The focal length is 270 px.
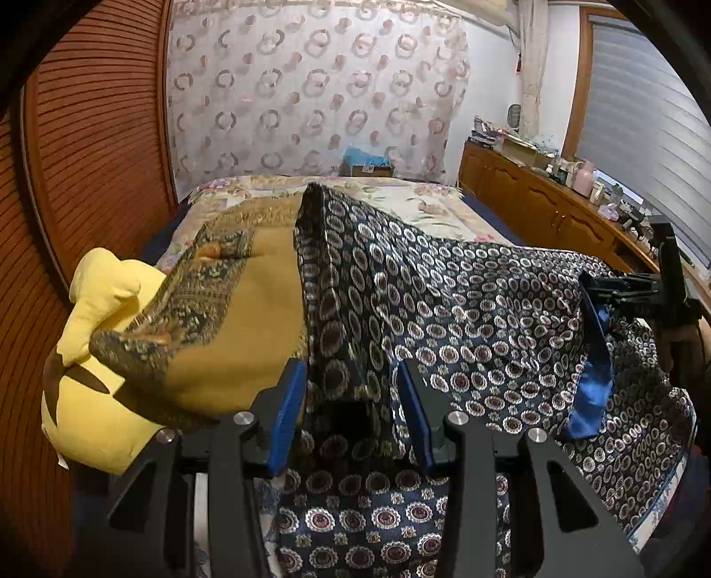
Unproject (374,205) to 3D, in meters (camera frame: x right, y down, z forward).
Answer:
(0.096, -0.387, 1.128)

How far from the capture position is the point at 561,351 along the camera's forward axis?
209 mm

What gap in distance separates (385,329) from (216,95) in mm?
2027

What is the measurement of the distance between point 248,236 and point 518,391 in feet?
0.866

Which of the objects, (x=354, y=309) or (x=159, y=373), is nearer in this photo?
(x=159, y=373)

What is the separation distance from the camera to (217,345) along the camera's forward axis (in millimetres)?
130

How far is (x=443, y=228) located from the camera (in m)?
1.025

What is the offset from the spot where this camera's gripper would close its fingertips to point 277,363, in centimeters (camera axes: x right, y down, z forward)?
(-3.6, -0.2, -0.4)

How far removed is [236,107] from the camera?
1423 millimetres

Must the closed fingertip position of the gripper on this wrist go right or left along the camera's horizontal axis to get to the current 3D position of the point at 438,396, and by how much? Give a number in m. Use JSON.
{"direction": "right", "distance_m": 0.032}

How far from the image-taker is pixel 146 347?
11.2 cm

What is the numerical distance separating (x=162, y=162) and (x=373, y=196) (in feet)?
3.075

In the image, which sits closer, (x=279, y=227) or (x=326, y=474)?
(x=326, y=474)

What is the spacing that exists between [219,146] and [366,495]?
2.098 meters

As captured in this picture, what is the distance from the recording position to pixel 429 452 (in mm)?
67

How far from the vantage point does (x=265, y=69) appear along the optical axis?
1.291m

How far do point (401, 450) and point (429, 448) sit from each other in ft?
0.210

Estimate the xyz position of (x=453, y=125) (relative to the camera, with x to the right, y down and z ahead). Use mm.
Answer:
(831, -1404, 1827)

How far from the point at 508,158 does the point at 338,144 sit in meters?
1.246

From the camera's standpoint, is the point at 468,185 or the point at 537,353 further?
the point at 468,185

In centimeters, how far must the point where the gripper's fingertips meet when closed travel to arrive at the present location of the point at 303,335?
3.2

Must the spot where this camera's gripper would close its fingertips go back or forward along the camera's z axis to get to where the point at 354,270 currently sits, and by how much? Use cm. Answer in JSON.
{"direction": "forward", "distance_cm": 4.3}

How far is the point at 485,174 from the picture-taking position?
1.802 m

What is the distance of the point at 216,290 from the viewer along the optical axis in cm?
17.7

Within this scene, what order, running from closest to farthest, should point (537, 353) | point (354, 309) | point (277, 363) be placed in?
point (277, 363) → point (354, 309) → point (537, 353)

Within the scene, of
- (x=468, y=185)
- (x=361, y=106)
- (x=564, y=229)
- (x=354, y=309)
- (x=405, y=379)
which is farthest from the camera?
(x=468, y=185)

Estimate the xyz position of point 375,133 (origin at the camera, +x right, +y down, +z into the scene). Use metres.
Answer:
(0.172, -1.215, 1.787)
